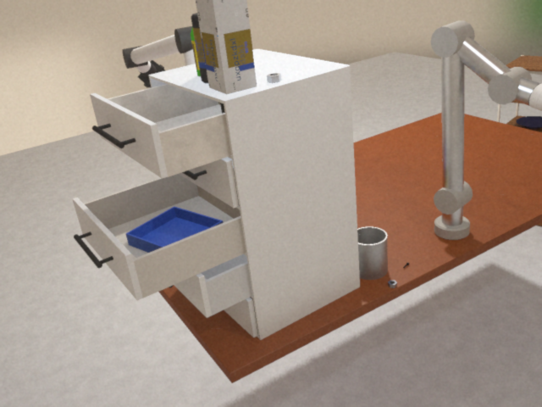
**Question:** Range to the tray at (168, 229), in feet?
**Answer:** 4.1 ft

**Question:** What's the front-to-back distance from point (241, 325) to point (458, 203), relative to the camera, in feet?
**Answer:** 0.6 ft

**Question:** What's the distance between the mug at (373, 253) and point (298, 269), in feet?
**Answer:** 0.8 ft

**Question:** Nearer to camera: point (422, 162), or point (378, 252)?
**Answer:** Point (378, 252)

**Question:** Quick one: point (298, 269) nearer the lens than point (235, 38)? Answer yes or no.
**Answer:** No

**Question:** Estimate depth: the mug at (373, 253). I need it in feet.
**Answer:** 4.4 ft

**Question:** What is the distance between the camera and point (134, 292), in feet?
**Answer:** 3.4 ft

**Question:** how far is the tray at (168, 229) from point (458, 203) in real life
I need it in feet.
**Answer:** 2.5 ft

